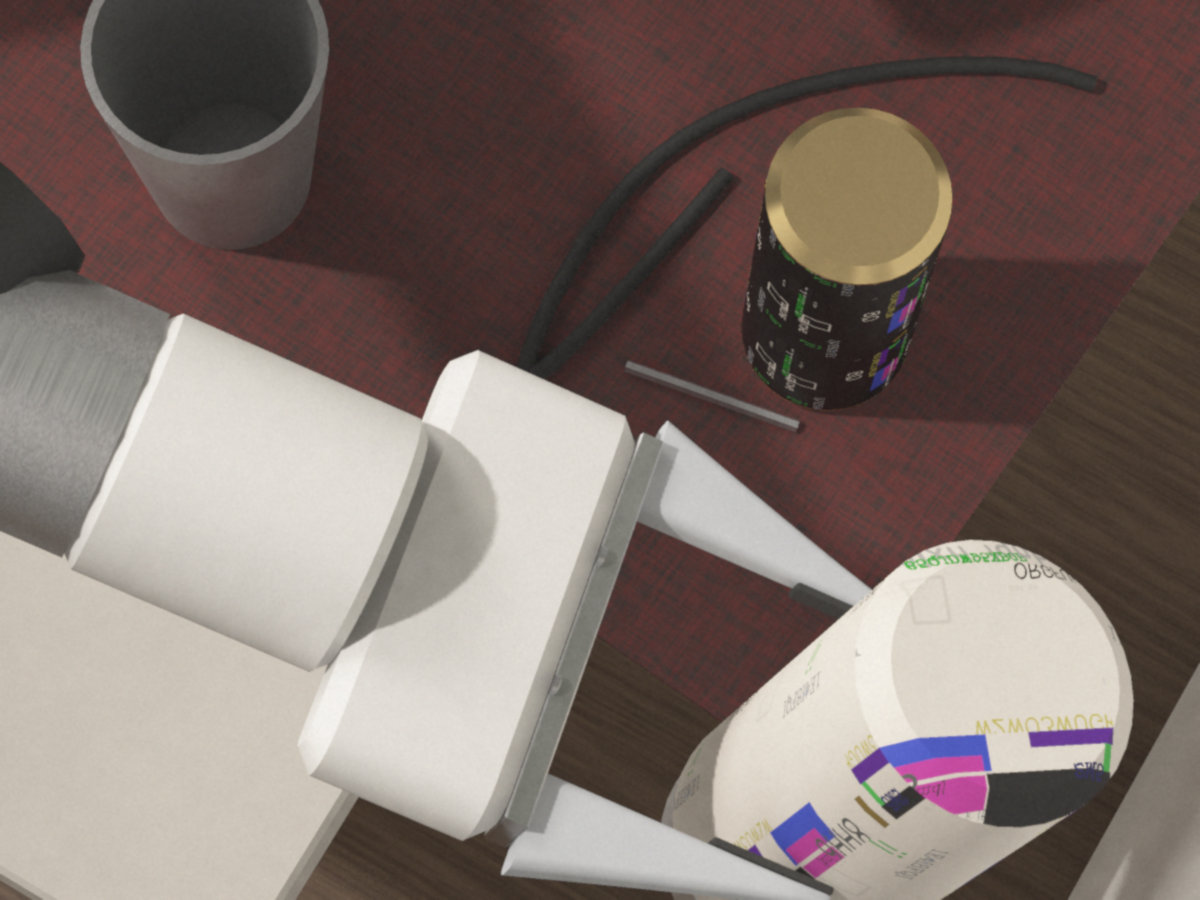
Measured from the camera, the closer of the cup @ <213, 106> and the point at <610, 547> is the point at <610, 547>.
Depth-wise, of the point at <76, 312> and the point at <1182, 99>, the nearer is the point at <76, 312>.
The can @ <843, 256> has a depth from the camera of 1094 mm.
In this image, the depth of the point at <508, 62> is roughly 1251 mm.
